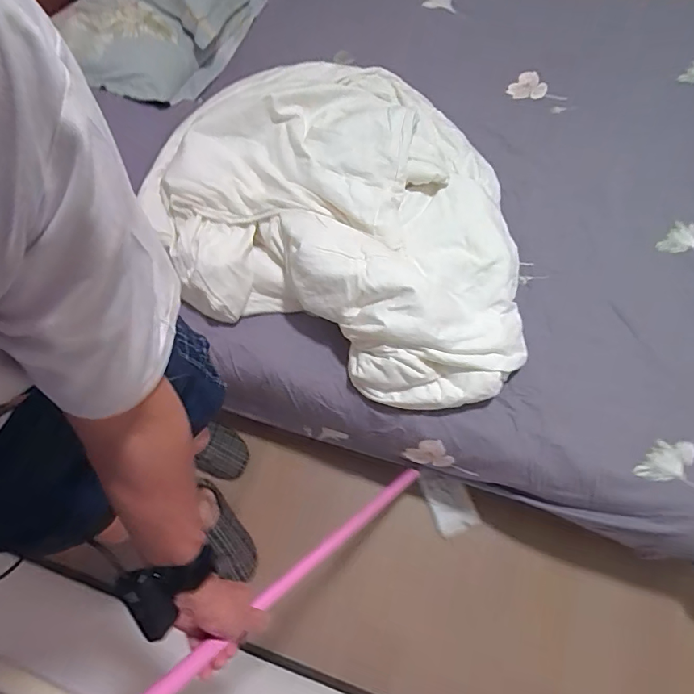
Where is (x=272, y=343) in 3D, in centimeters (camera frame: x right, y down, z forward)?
(-18.3, -0.9, 114.7)

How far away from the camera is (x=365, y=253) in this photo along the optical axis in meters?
1.011

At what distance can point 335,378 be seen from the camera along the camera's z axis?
3.574ft

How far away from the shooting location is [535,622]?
1250mm

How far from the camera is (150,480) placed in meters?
0.409

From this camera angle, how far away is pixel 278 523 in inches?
50.30

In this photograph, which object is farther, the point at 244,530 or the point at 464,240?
the point at 244,530

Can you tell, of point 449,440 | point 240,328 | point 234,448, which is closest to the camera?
point 449,440

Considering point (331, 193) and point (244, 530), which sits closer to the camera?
point (331, 193)

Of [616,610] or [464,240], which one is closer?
[464,240]

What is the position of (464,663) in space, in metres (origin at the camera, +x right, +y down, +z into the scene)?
(0.316, 0.852, 1.257)

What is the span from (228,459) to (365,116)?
0.976 metres

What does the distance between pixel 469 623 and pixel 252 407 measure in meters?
0.846

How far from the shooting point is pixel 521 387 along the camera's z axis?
1.061m

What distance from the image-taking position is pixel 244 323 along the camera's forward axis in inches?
46.09

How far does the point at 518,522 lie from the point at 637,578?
1.003ft

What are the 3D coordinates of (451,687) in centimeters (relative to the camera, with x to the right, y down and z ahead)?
(27.6, 90.0, 123.4)

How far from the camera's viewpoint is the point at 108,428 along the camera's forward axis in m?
0.386

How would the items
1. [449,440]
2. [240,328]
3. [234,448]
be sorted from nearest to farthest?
1. [449,440]
2. [240,328]
3. [234,448]

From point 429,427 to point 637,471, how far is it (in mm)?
441

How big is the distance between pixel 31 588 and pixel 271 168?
110.7 centimetres

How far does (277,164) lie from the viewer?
1136 mm

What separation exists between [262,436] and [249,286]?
48.2 cm
